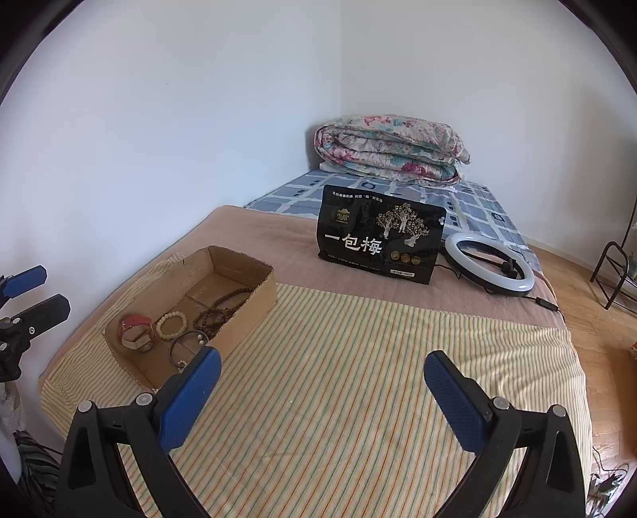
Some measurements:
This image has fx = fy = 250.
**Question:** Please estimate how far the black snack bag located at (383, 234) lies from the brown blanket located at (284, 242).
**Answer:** 23.8cm.

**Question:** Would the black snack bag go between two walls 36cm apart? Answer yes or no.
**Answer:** Yes.

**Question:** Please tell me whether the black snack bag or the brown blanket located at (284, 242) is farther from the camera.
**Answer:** The brown blanket.

